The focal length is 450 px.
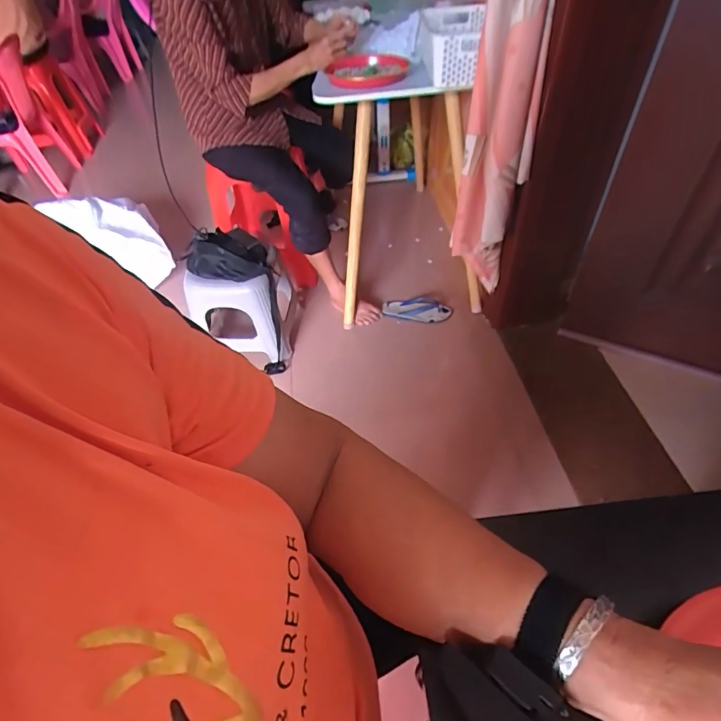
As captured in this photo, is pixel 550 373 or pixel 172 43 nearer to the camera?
pixel 172 43

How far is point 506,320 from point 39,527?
4.886ft

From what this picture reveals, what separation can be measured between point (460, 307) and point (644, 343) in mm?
581

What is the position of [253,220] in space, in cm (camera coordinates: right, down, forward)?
(-45.9, -59.9, 190.6)

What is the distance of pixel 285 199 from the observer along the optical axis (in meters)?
1.31

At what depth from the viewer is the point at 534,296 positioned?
56.03 inches

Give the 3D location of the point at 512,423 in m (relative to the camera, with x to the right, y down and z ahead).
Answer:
(0.445, 0.184, 1.307)

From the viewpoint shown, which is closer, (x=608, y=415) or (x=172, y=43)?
(x=172, y=43)

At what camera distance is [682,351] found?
4.418 feet

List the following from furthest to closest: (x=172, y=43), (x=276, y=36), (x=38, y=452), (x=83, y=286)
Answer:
(x=276, y=36), (x=172, y=43), (x=83, y=286), (x=38, y=452)

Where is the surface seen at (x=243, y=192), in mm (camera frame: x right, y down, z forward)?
(-470, -675, 1794)

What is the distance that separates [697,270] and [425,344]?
766 mm

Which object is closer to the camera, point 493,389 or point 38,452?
point 38,452

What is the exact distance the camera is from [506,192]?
1124mm

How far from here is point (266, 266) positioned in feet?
4.19

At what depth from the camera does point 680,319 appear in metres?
1.27

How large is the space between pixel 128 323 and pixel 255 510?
4.27 inches

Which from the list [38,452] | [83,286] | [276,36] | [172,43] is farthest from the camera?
[276,36]

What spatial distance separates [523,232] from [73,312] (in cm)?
125.4

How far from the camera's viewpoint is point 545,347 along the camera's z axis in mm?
1495

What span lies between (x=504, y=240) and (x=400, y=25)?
63.5 centimetres

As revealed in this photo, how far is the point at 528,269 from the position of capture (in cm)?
135.2

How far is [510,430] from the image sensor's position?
1313mm
